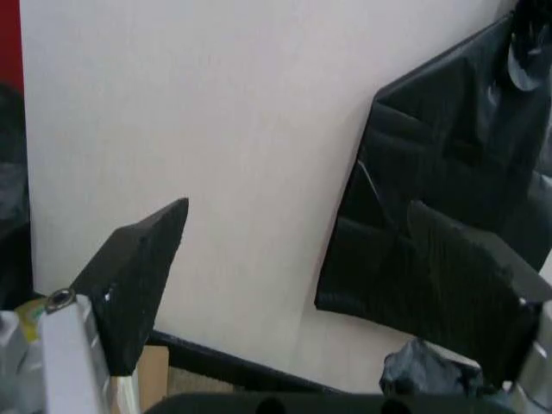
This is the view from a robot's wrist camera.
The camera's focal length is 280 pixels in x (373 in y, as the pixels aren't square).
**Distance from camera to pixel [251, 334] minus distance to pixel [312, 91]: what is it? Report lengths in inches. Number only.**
5.4

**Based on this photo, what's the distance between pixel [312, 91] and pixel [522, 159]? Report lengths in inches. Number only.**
11.3

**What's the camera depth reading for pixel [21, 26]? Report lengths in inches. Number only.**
13.8

